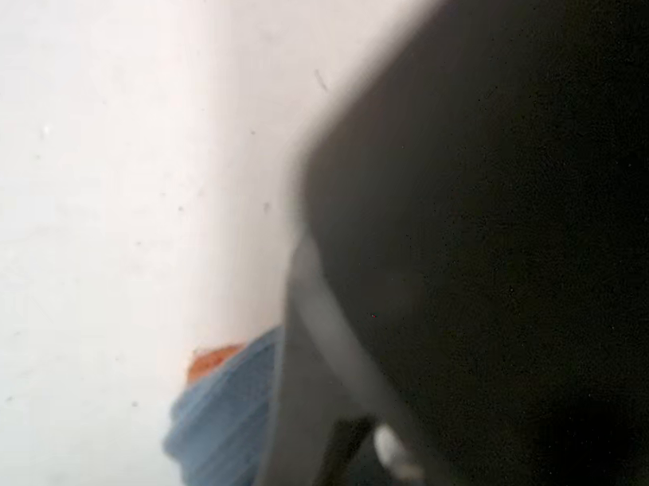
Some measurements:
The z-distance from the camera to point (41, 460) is 9.8cm.
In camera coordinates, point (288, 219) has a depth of 11.8cm.
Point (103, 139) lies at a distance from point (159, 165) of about 1.0cm.
